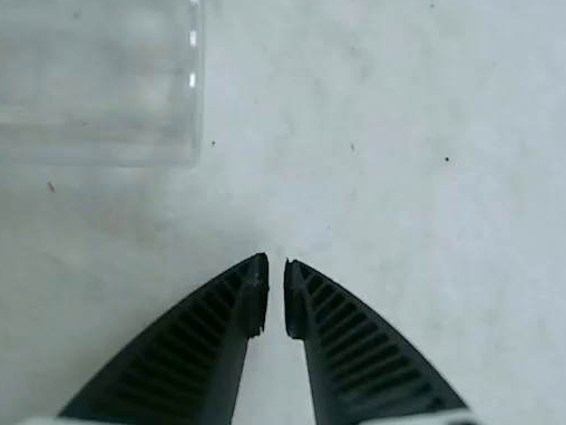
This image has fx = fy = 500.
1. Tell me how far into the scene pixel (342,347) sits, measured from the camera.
Around 10.3 cm
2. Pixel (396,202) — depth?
Around 17.1 cm
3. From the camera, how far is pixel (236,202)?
Around 15.8 cm
